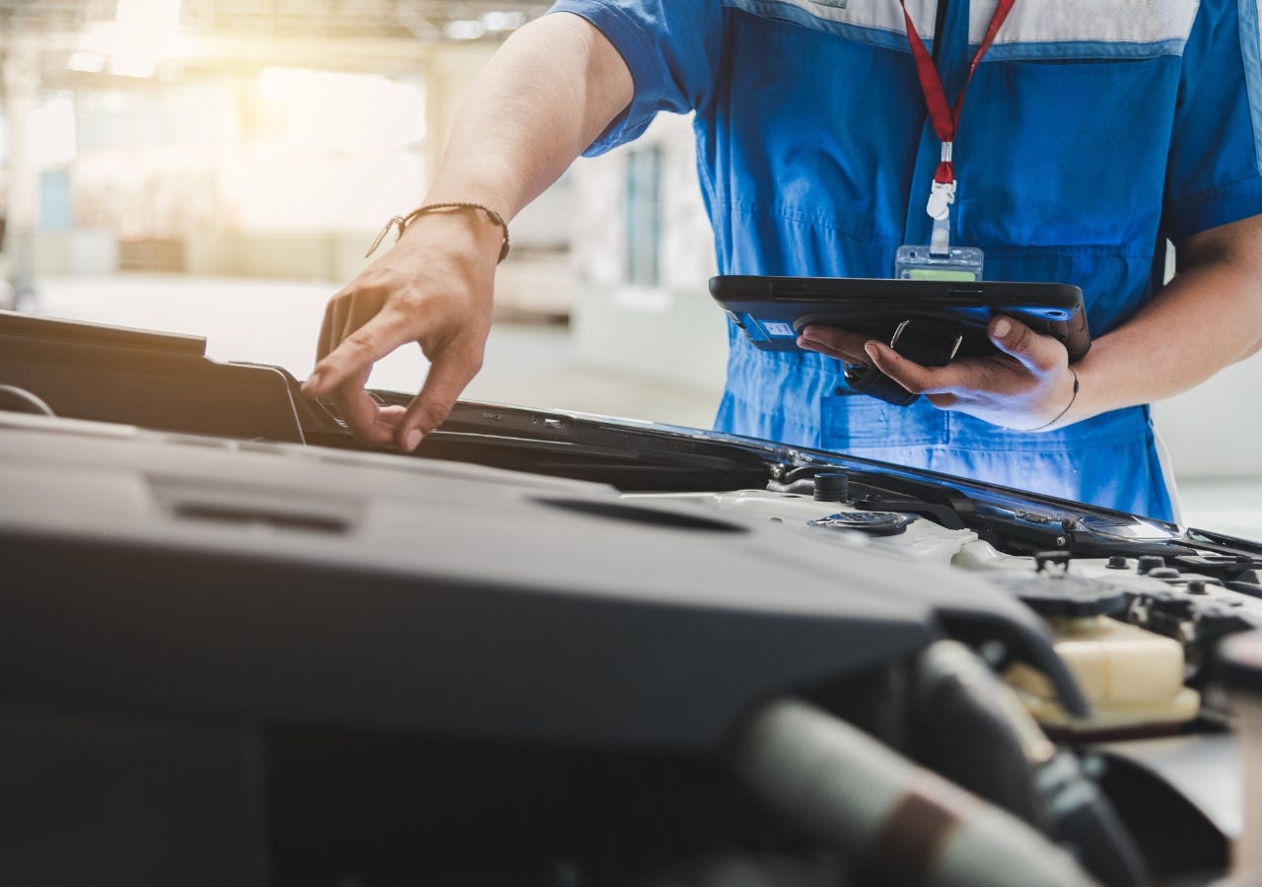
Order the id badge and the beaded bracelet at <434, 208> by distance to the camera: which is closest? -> the beaded bracelet
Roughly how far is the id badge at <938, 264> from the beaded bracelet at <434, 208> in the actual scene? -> 0.470 meters
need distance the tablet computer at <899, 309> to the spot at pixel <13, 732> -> 0.646 meters
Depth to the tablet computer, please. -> 1.128 meters
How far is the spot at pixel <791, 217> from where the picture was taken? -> 1.443 meters
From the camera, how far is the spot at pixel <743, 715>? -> 0.686 meters
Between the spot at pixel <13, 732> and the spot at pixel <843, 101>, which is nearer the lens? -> the spot at pixel <13, 732>
